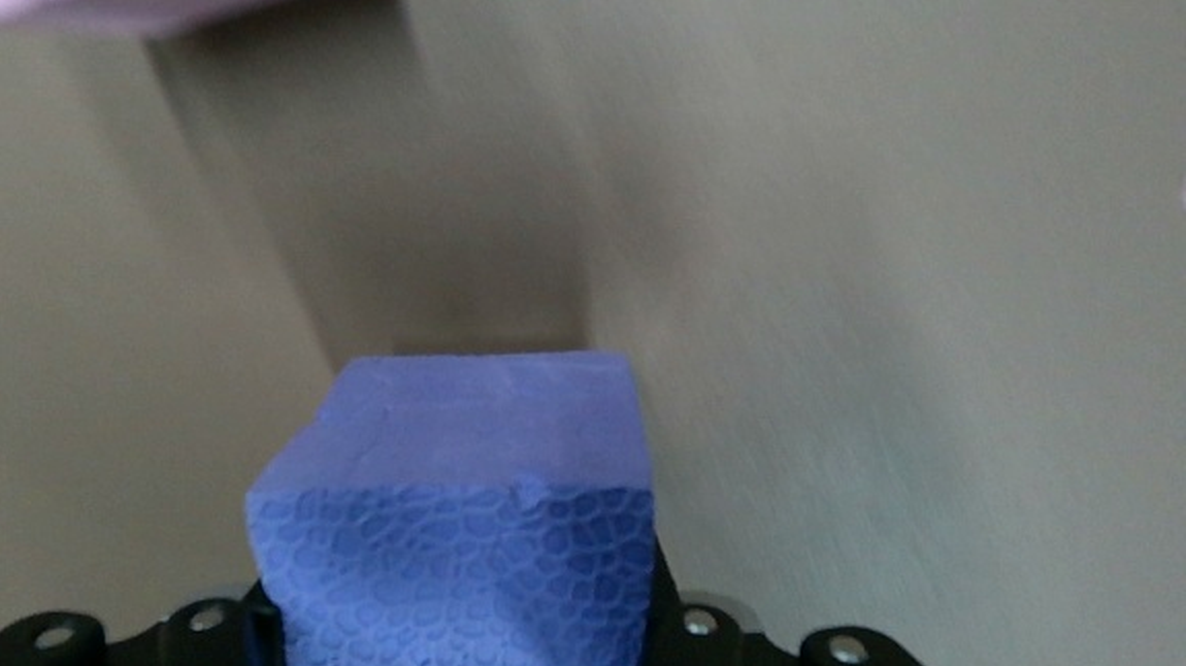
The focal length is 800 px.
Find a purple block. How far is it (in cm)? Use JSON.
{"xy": [454, 528], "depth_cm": 11.1}
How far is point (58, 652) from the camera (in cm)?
10.4
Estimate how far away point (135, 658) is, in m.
0.112
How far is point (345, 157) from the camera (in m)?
0.193
